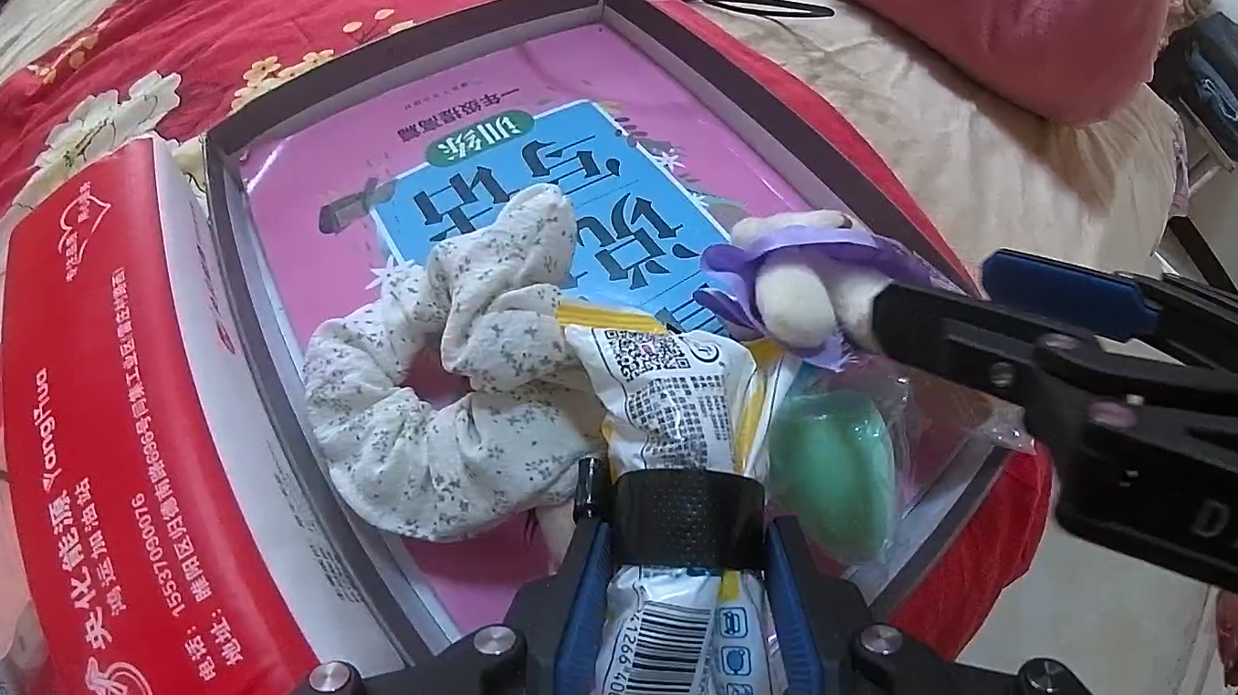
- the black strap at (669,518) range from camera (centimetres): 10.6
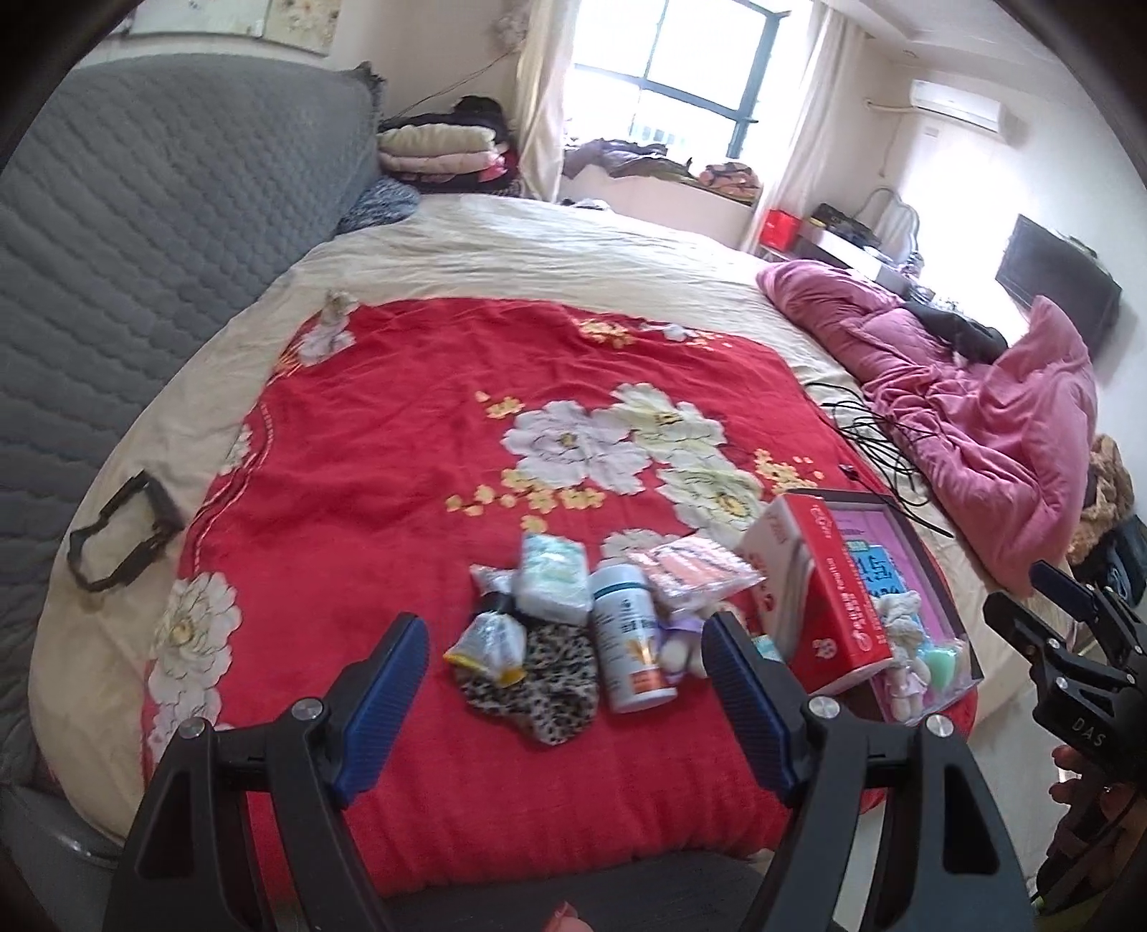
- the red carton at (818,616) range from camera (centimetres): 30.6
